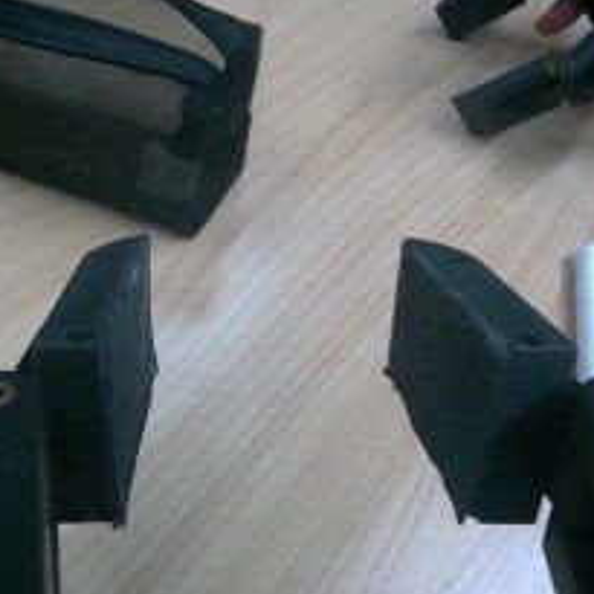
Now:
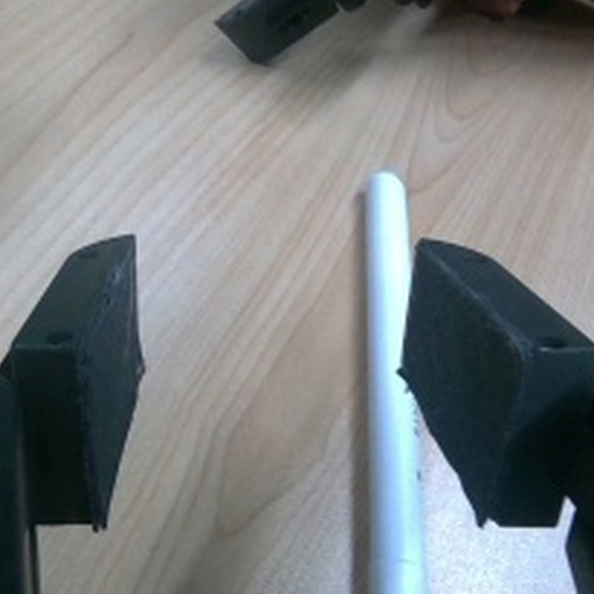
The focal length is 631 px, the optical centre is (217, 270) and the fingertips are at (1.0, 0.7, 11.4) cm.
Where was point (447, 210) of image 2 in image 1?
out of view
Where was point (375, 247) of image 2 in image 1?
[587, 308]
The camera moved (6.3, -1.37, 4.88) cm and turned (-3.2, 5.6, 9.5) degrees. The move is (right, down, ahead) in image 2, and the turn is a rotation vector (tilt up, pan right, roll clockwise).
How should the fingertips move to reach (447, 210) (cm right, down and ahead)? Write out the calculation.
Match in image 1: out of view, so can't triangulate
Estimated depth: about 21.2 cm
Right of the camera = (x - centre x) * depth / focal length = (447 - 217) * 21.2 / 631 = 7.7 cm
Down from the camera = (y - centre y) * depth / focal length = (210 - 270) * 21.2 / 631 = -2.0 cm
From the fingertips = (right, down, depth) - fingertips = (7.7, -2.0, 21.2) - (1.0, 0.7, 11.4) = (6.7, -2.7, 9.8) cm
Between the fingers? no
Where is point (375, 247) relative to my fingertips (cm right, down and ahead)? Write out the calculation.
Match in image 1: (587, 308)
Lens distortion: small
With the camera's turn undone = (587, 308) rotated by (3.2, -5.6, -9.5) degrees = (507, 218)
Parallax in x = 507 - 375 = 132 px
Pixels from centre = 507 - 217 = 290 px
Depth = (focal length * move right - pixels from centre * move ahead) / parallax = (631 * 6.3 - 290 * 4.88) / 132 = (3975.3 - 1415.2) / 132 = 2560.1 / 132 = 19.4 cm
Right of the camera = (x - centre x) * depth / focal length = (375 - 217) * 19.4 / 631 = 4.9 cm
Down from the camera = (y - centre y) * depth / focal length = (247 - 270) * 19.4 / 631 = -0.7 cm
From the fingertips = (right, down, depth) - fingertips = (4.9, -0.7, 19.4) - (1.0, 0.7, 11.4) = (3.9, -1.4, 8.0) cm
Between the fingers? no
